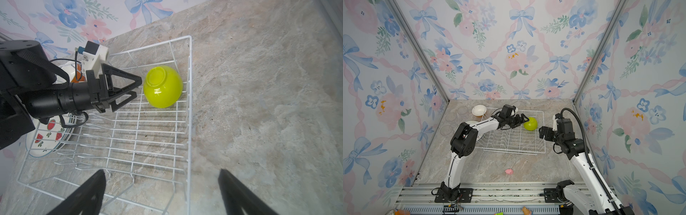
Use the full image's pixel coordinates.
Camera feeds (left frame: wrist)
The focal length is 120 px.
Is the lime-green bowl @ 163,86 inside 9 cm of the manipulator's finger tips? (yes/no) no
